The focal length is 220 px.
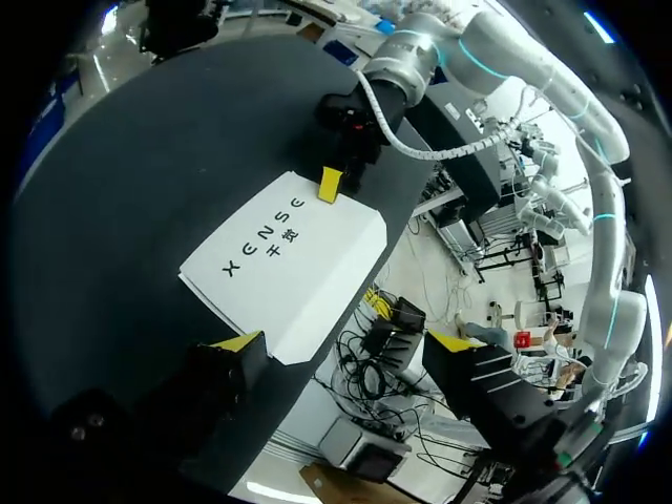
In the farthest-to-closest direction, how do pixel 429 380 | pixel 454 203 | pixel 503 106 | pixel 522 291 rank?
pixel 522 291
pixel 503 106
pixel 454 203
pixel 429 380

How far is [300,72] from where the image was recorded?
397mm

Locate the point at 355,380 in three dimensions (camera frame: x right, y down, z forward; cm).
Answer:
(4.9, 61.5, 100.7)

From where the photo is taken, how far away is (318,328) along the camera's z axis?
0.195m

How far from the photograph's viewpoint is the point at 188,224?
0.234 metres

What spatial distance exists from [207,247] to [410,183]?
0.442 m

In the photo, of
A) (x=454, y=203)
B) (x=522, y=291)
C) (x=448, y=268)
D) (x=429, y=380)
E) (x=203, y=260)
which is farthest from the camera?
(x=522, y=291)

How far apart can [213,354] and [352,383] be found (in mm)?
1103

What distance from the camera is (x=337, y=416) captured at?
0.920 meters

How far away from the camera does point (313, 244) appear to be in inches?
8.61

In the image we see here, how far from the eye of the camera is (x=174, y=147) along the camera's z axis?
0.230 meters

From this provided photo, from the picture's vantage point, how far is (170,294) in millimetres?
205

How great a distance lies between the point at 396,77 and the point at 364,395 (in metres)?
1.225

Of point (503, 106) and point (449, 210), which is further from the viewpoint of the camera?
point (503, 106)

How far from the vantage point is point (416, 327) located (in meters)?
1.322

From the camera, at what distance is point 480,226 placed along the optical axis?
1603 mm

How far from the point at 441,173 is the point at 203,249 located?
217.0cm

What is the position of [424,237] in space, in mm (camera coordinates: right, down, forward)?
(632, -175, 1691)

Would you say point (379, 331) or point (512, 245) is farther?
point (512, 245)

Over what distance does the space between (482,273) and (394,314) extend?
4.961ft

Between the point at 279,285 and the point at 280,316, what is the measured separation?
30 mm

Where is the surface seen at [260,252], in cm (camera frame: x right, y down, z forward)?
(-8.3, -0.7, 20.7)

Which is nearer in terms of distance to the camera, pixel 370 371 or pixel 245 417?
pixel 245 417
